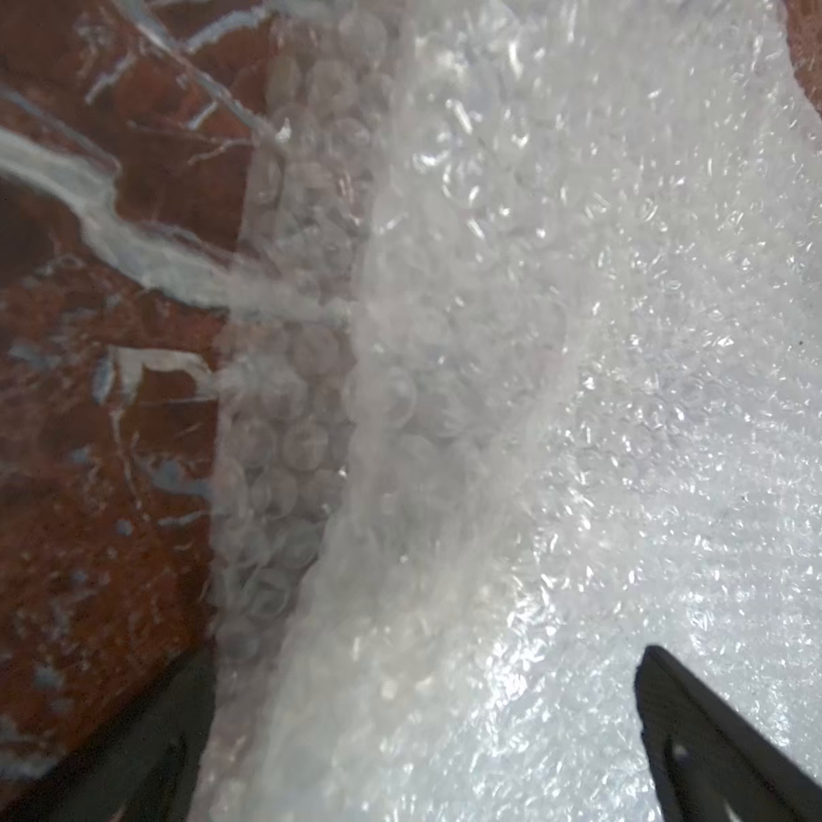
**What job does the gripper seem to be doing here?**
Handling packing material, perhaps picking it up

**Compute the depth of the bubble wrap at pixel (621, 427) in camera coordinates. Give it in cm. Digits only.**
15

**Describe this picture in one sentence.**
A crumpled sheet of clear bubble wrap lies over a reddish-brown surface with white and grey veins, with two dark gripper fingers showing at the bottom.

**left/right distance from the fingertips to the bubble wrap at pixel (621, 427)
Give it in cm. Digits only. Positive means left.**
-7

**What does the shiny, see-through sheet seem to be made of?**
Clear plastic

